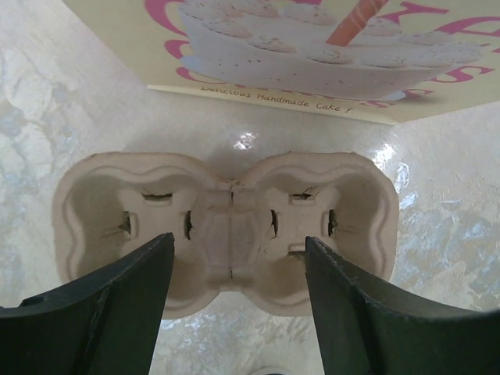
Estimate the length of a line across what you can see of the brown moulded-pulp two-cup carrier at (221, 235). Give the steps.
Real span ≈ 21.1 cm
Edge pixels: (55, 235), (395, 235)
Span in the image = 395 - 55 = 340 px
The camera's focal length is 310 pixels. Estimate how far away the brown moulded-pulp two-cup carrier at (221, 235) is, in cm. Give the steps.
Distance from the camera = focal length × real span / span in the image = 310 × 21.1 / 340 = 19.2 cm
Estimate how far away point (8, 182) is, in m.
0.244
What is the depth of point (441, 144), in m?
0.267
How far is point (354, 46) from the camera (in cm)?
10.7
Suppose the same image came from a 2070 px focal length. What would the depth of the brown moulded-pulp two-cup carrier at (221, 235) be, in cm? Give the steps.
Distance from the camera = focal length × real span / span in the image = 2070 × 21.1 / 340 = 128.5 cm
